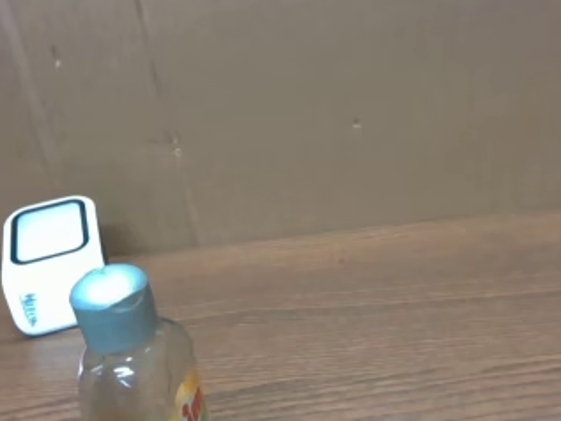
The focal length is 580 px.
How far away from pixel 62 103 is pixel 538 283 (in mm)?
501

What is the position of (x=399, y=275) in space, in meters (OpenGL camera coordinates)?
(0.110, -0.060, -0.525)

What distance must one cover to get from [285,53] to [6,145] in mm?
327

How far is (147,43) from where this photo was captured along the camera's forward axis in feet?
1.923

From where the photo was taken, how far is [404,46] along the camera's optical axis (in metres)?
0.565

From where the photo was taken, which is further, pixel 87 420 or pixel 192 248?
pixel 192 248

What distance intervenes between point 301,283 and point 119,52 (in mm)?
297

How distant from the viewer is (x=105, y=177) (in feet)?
2.126

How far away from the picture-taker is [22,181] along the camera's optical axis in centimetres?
65.9

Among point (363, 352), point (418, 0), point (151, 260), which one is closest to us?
point (363, 352)

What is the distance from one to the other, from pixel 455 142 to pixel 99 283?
18.16 inches

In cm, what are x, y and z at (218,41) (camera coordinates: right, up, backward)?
(-6.1, 16.6, -57.9)

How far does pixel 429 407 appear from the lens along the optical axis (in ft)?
1.172

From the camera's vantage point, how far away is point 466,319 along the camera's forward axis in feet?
1.447

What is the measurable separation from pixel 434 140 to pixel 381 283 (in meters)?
0.175

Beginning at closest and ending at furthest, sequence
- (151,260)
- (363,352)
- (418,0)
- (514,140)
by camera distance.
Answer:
(363,352) → (418,0) → (514,140) → (151,260)

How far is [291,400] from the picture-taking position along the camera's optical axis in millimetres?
386

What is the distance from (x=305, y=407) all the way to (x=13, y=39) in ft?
1.554

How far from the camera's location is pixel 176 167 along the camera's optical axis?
635 mm

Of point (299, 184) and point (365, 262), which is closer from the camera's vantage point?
point (365, 262)

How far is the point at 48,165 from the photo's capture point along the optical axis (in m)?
0.649

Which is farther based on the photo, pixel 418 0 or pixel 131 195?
pixel 131 195

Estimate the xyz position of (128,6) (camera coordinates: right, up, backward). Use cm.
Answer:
(-14.8, 19.9, -57.4)
